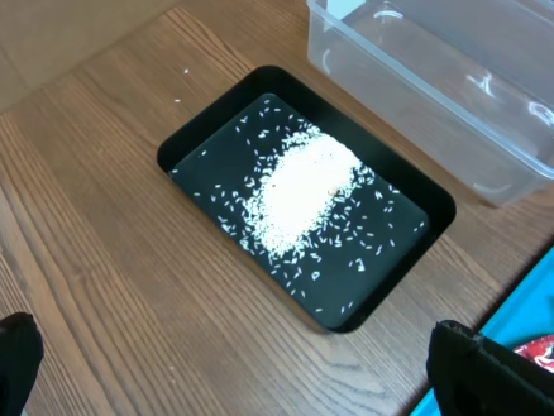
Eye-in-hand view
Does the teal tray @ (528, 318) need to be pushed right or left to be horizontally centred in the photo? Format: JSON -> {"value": "left"}
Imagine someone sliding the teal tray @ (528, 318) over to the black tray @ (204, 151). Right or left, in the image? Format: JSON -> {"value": "left"}
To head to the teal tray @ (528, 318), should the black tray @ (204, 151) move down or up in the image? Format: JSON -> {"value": "down"}
